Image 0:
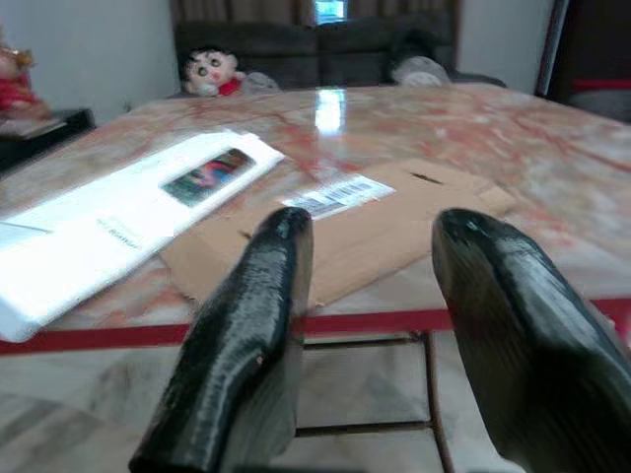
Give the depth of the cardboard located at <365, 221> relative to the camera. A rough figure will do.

33cm

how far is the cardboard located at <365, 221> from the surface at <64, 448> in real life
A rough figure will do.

98cm

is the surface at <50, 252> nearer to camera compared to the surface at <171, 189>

Yes

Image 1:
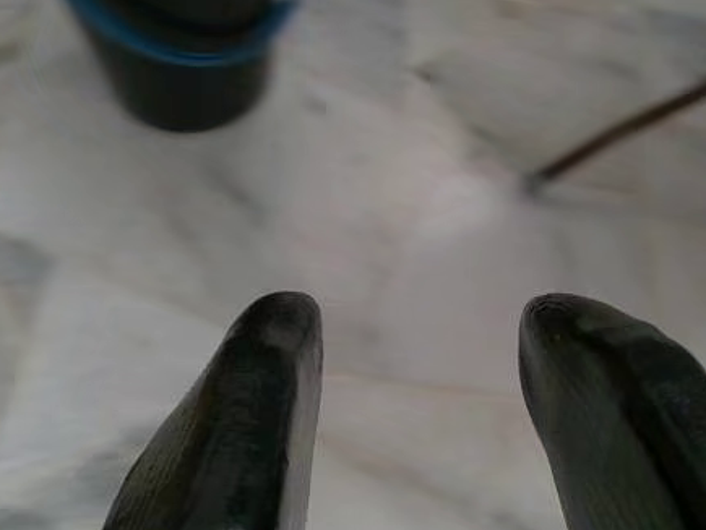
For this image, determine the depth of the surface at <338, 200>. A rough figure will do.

87cm

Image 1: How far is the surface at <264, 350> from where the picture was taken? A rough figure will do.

7cm

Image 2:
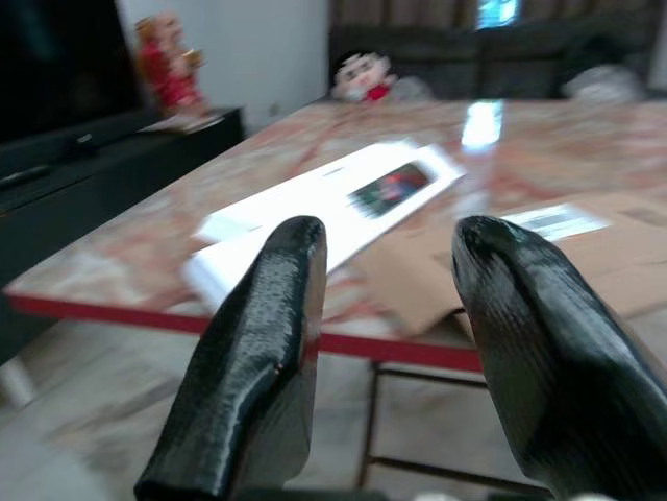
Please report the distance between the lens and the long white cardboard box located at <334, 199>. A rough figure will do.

37cm

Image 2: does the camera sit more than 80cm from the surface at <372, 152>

No

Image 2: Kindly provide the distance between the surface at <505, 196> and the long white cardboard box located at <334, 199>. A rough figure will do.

19cm

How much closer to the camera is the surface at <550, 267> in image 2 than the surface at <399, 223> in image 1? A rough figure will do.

79cm

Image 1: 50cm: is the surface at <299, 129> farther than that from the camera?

Yes

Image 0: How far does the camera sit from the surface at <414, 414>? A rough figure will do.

97cm

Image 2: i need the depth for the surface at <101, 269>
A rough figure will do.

35cm

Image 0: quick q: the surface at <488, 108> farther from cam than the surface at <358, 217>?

Yes

